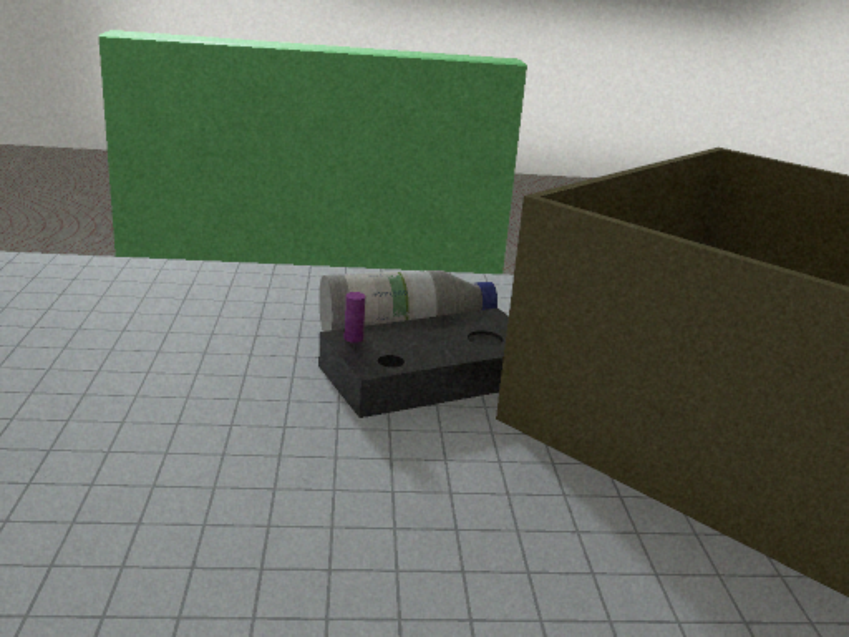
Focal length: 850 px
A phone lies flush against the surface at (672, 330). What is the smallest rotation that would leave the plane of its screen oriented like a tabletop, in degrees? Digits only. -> 90
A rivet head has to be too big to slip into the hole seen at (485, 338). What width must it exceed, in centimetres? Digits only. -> 2.8
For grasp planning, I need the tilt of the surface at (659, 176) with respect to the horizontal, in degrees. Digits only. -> 89
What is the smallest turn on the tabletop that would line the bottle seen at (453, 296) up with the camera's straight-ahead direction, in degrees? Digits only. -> 71
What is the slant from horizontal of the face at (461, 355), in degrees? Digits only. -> 2
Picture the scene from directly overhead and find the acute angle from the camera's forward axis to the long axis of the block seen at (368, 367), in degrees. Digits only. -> 62
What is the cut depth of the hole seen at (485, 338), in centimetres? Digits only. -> 0.3
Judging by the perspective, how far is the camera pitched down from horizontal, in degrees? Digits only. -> 24
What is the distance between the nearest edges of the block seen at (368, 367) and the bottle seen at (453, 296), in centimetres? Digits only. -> 0.5
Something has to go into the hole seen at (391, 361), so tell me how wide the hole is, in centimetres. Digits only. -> 1.9
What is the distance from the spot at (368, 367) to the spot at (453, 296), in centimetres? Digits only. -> 13.0
